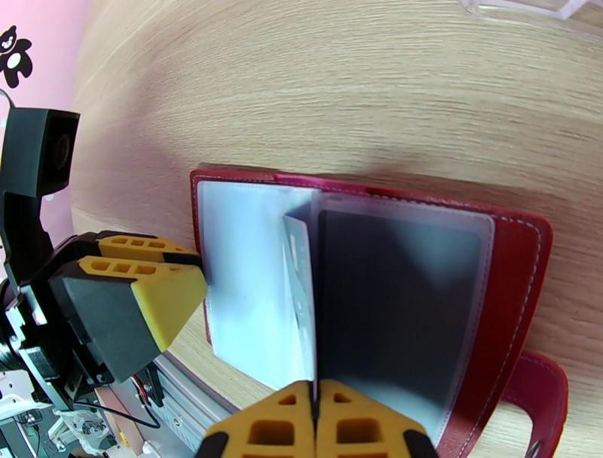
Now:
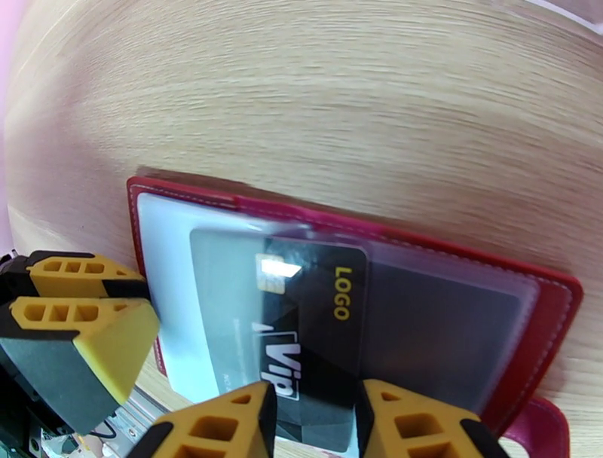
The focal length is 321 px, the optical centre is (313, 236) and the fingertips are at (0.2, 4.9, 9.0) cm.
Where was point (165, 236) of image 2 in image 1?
[218, 215]
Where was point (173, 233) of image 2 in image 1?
[224, 211]
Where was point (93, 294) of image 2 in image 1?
[153, 259]
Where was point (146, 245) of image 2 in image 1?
[203, 225]
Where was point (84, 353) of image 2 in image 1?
[137, 296]
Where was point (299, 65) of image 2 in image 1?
[335, 77]
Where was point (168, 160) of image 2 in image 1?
[235, 155]
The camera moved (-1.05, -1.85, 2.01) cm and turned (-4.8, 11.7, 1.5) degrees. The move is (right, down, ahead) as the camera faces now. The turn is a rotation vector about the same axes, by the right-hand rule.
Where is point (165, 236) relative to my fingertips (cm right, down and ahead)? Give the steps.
Same point in image 1: (218, 215)
Lens distortion: small
With the camera's turn undone = (218, 215) rotated by (4.8, -11.7, -1.5) degrees = (139, 188)
Shift in y = 188 - 236 = -48 px
Pixels from centre = 188 - 236 = -48 px
Depth = (focal length × move down - pixels from centre × move ahead) / shift = (321 × (-1.85) - (-48) × 2.01) / (-48) = (-593.85 - (-96.48)) / (-48) = -497.37 / (-48) = 10.4 cm
Right of the camera ≈ -5.3 cm
Down from the camera ≈ 0.0 cm
Offset = (right, down, depth) - fingertips = (-5.3, 0.0, 10.4) - (0.2, 4.9, 9.0) = (-5.5, -4.9, 1.4) cm
Between the fingers? no
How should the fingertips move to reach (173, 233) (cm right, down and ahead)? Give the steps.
Same point in image 1: (224, 211)
Lens distortion: small
With the camera's turn undone = (224, 211) rotated by (4.8, -11.7, -1.5) degrees = (146, 184)
Shift in y = 184 - 233 = -49 px
Pixels from centre = 184 - 236 = -52 px
Depth = (focal length × move down - pixels from centre × move ahead) / shift = (321 × (-1.85) - (-52) × 2.01) / (-49) = (-593.85 - (-104.52)) / (-49) = -489.33 / (-49) = 10.0 cm
Right of the camera ≈ -4.7 cm
Down from the camera ≈ -0.1 cm
Offset = (right, down, depth) - fingertips = (-4.7, -0.1, 10.0) - (0.2, 4.9, 9.0) = (-4.9, -5.0, 1.0) cm
Between the fingers? no
